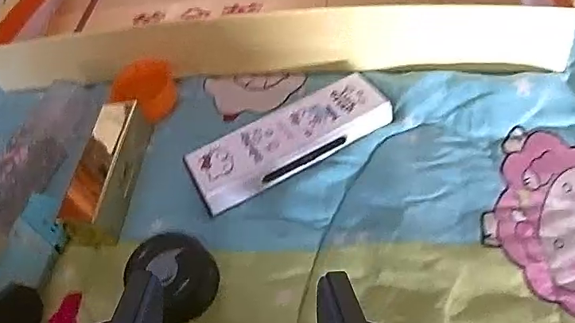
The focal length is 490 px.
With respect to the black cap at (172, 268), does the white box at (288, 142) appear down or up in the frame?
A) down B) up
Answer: B
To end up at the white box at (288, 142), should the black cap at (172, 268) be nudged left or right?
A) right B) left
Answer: A
